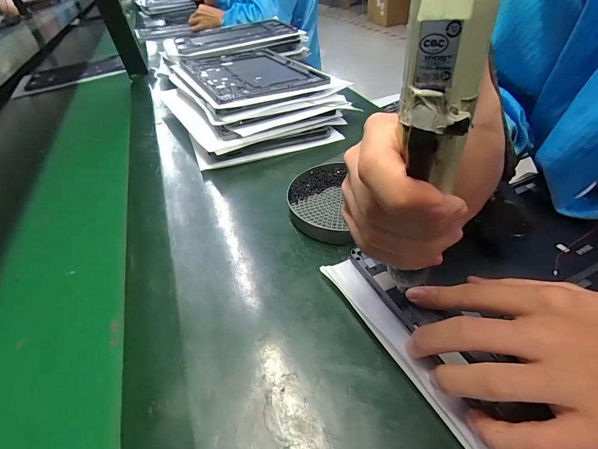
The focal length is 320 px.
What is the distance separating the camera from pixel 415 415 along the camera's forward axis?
0.185 metres

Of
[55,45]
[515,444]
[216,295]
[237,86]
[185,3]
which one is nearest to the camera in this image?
[515,444]

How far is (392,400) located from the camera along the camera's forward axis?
0.192 m

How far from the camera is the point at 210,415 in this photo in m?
0.191

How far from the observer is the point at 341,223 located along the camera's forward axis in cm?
30.1

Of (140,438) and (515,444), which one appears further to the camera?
(140,438)

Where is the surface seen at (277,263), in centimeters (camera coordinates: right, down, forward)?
(-1.9, 3.5, 27.9)

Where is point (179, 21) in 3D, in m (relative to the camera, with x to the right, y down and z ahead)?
(-0.439, -0.744, 1.158)

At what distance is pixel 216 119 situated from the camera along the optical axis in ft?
1.333

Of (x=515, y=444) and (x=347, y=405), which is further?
(x=347, y=405)

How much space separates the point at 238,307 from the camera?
248mm

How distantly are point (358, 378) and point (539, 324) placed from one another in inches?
4.24

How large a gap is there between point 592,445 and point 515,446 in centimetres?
3.2

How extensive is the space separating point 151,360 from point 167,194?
20.3 centimetres

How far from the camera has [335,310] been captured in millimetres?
243

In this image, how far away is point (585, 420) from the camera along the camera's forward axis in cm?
14.9

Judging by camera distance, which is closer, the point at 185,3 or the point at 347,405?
the point at 347,405

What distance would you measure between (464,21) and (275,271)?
0.211 m

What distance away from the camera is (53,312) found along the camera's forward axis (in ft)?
2.078

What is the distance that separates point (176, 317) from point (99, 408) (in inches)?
20.99

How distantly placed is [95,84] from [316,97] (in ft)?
2.076

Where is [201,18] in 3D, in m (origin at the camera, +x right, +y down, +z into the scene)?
(-0.315, -0.667, 1.025)

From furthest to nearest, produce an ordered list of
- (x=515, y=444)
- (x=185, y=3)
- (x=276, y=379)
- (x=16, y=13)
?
(x=16, y=13)
(x=185, y=3)
(x=276, y=379)
(x=515, y=444)
